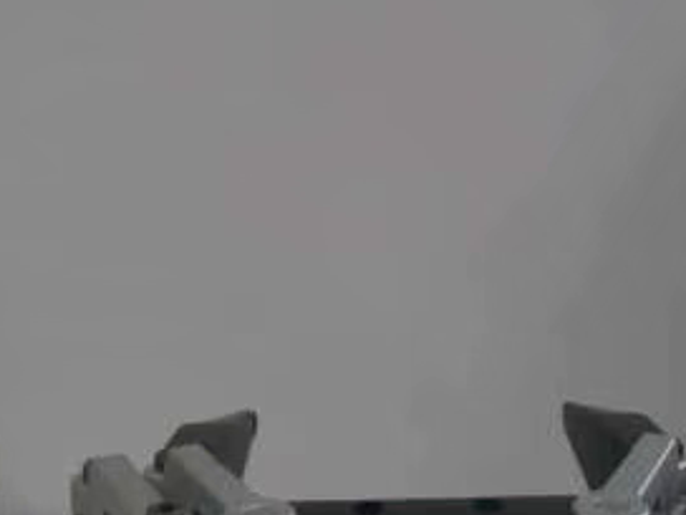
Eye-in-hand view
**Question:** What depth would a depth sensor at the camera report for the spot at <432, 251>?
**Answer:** approx. 23in

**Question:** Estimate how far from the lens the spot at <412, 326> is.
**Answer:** approx. 23in

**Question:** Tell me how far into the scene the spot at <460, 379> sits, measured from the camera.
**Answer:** approx. 23in

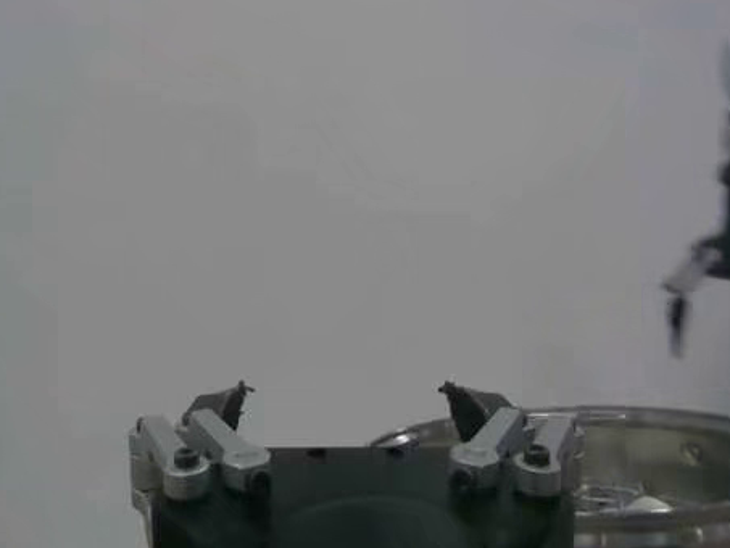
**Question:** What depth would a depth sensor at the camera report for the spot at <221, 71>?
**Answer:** approx. 28in

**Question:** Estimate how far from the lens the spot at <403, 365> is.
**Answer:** approx. 29in

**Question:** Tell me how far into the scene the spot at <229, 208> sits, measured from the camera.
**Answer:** approx. 27in

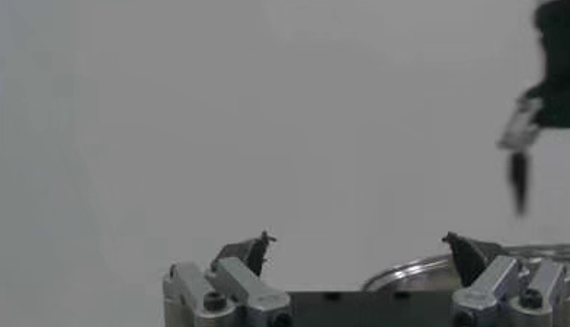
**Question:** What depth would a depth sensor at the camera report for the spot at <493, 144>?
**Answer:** approx. 29in

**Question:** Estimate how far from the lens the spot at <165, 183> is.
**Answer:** approx. 28in

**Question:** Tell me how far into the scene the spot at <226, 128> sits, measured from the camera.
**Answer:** approx. 28in

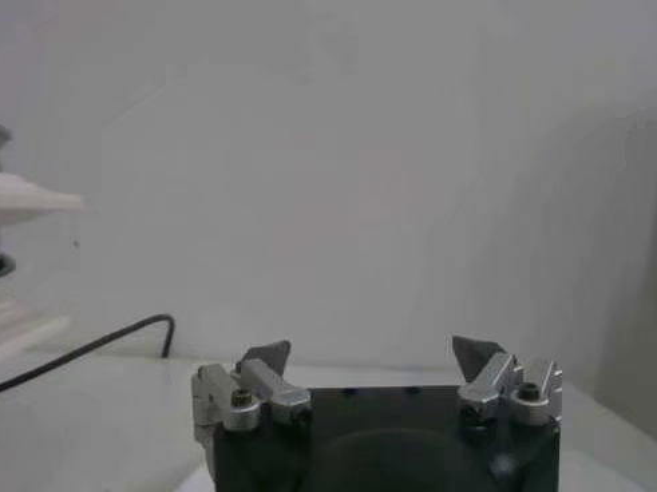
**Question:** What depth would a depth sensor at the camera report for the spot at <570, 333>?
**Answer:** approx. 23in

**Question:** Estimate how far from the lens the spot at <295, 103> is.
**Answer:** approx. 21in

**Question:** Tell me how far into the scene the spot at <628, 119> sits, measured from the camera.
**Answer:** approx. 23in

